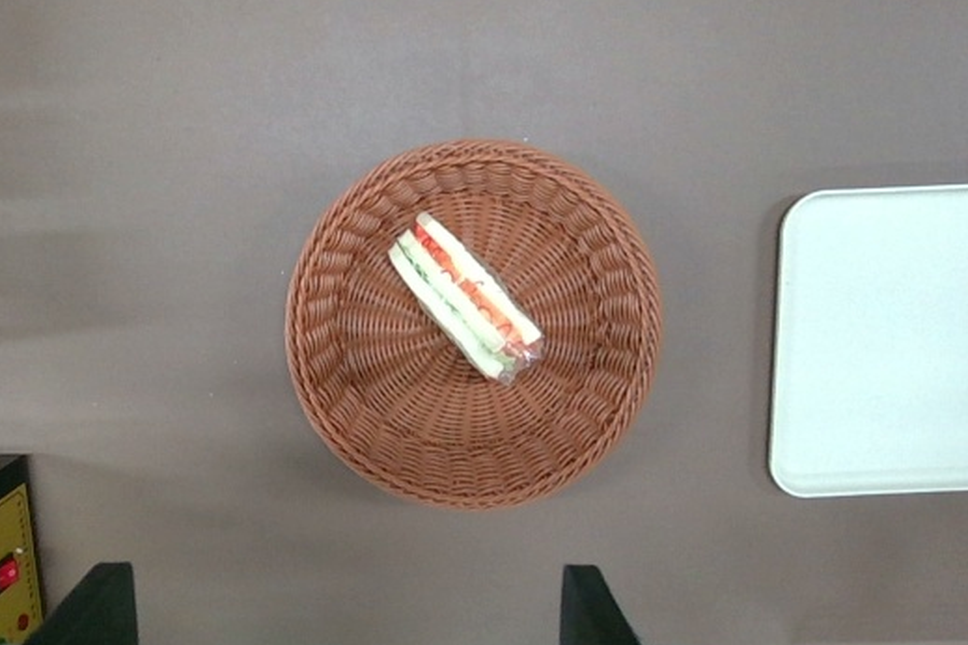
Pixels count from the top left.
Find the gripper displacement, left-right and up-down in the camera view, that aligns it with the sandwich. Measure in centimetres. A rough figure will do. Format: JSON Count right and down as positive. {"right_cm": 5, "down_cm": -2}
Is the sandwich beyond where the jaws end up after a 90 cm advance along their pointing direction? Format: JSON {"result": false}
